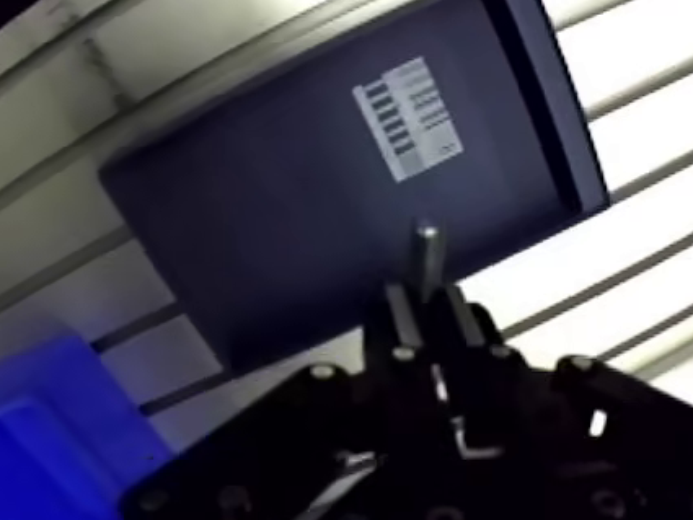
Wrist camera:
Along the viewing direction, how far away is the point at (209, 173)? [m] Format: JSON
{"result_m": 0.289}
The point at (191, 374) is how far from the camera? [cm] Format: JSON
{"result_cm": 34.5}
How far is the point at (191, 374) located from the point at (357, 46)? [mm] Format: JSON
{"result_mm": 200}
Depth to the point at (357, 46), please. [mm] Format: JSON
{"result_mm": 269}
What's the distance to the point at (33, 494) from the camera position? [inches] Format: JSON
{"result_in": 13.5}
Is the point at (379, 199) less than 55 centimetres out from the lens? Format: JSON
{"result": true}
